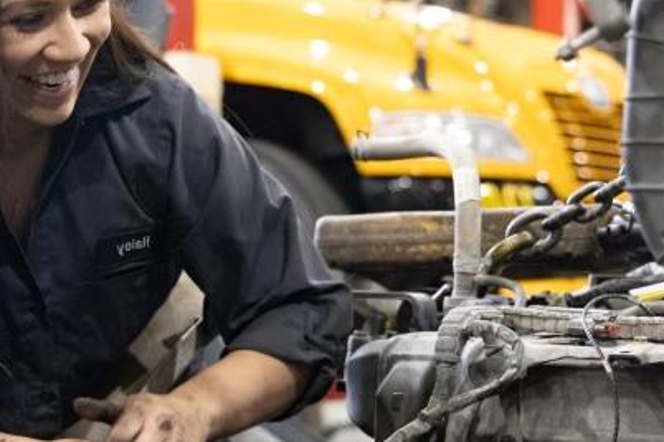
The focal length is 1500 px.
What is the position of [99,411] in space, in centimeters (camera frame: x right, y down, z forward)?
(-26, 21, 167)

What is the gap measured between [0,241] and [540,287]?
228cm

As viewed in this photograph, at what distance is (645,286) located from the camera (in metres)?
2.15

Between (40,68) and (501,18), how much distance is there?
496 centimetres

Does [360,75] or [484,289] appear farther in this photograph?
[360,75]

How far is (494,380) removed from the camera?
176 cm

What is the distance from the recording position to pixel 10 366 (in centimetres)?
187

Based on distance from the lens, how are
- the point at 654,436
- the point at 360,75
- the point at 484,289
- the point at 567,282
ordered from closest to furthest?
the point at 654,436
the point at 484,289
the point at 567,282
the point at 360,75

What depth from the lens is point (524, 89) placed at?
5.15 metres

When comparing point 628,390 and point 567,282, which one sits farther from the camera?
point 567,282

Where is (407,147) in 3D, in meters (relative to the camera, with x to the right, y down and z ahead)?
(0.11, -0.10, 2.12)

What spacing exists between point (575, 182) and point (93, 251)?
350 centimetres

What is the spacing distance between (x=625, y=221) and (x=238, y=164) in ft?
2.05

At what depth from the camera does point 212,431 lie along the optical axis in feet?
5.71

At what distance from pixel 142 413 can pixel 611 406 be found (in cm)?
54

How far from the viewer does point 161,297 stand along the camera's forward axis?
6.41 ft

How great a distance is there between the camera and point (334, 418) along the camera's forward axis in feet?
14.3

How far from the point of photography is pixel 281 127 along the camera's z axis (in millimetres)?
4975

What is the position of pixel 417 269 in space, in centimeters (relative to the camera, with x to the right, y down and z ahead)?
(13, 8, 239)

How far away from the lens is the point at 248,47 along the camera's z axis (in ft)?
15.6

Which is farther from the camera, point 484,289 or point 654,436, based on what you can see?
point 484,289

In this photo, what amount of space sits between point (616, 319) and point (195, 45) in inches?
114

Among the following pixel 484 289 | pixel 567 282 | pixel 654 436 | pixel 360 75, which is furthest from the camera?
pixel 360 75
